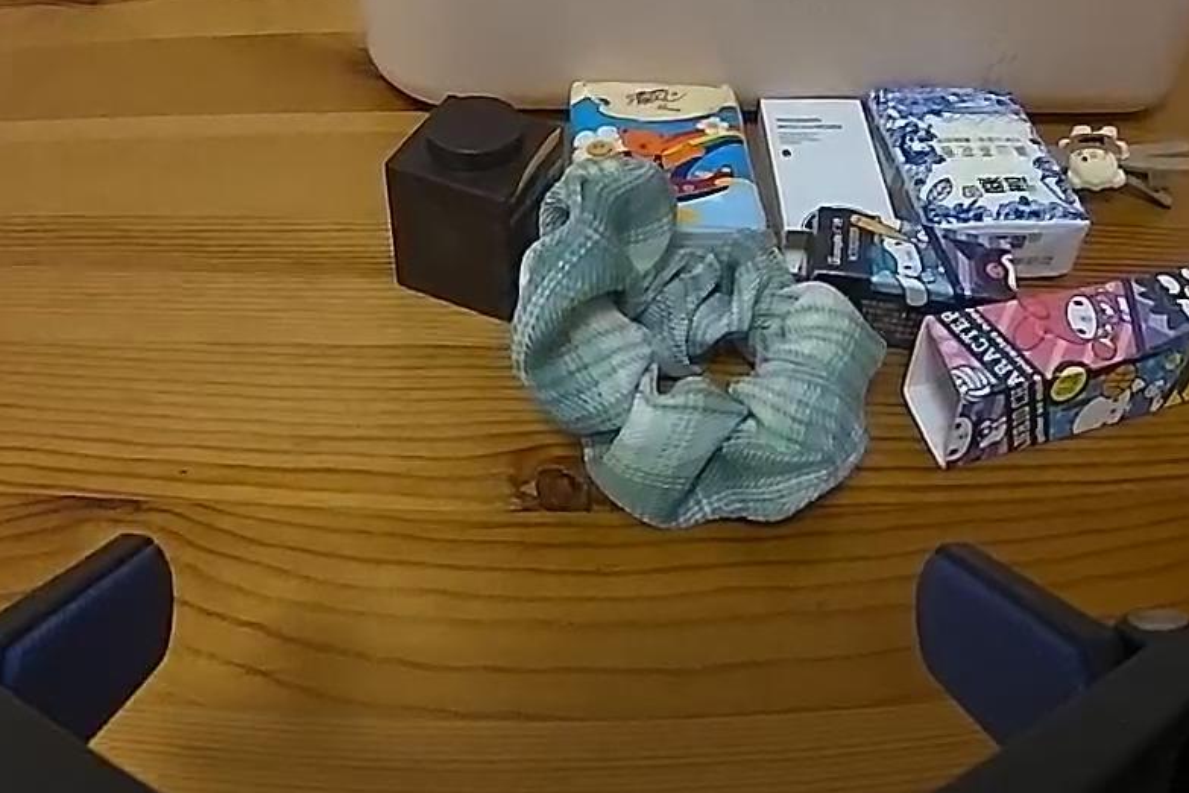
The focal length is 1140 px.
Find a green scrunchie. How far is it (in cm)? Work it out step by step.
Location: (626, 296)
Edge pixels: (533, 245), (836, 484)
Size in pixels = sqrt((836 - 533)^2 + (484 - 245)^2) = 386 px
Actual size: about 7.8 cm
Distance from the camera = focal length * actual size / size in pixels = 1140 * 7.8 / 386 = 23.0 cm
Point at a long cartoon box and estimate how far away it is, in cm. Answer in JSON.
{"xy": [1048, 365], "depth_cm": 23.9}
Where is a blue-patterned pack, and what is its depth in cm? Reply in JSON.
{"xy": [981, 181], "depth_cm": 28.9}
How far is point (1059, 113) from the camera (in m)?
0.352
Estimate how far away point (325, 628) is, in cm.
21.9
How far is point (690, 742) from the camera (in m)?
0.201
